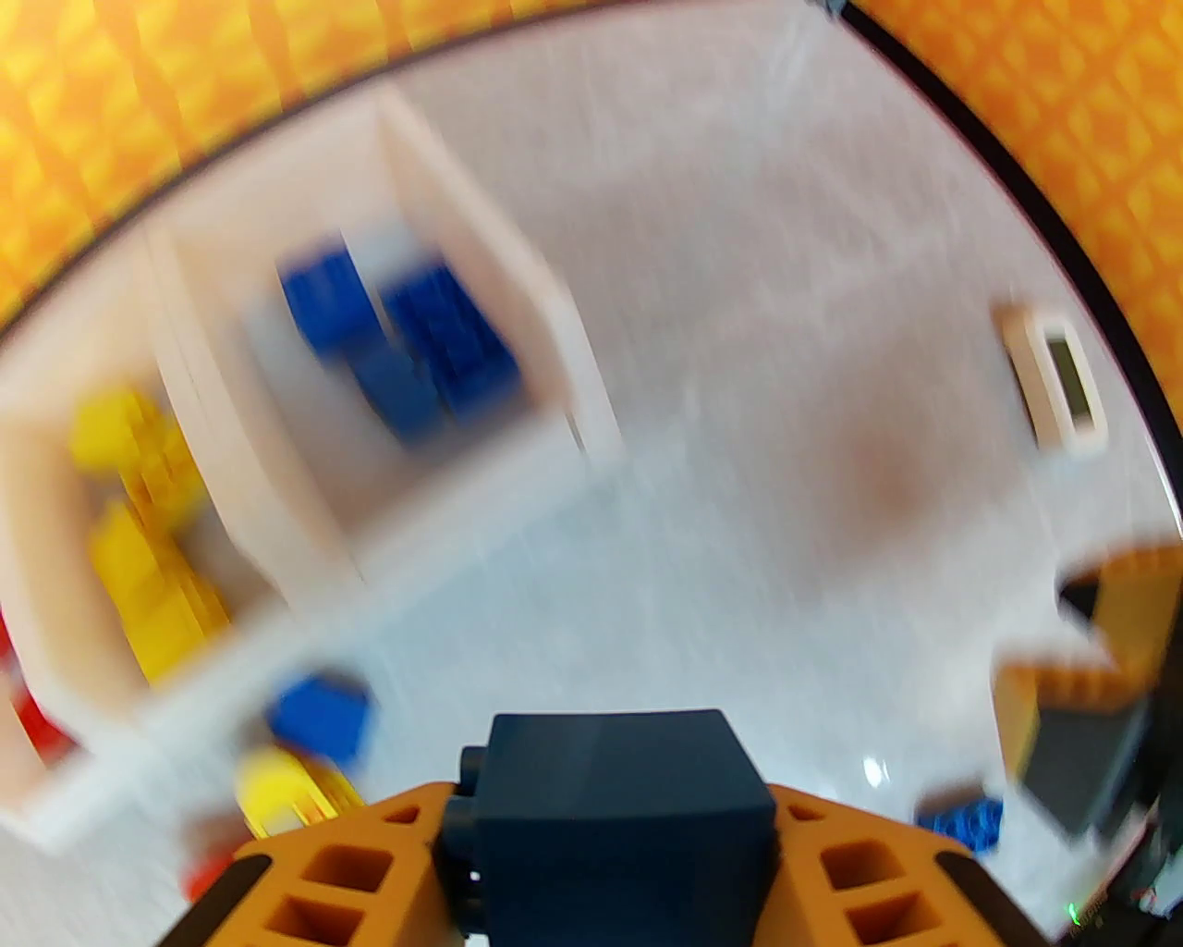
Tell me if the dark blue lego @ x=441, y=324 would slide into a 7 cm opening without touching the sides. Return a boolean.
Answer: true
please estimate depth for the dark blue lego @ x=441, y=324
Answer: 24.0 cm
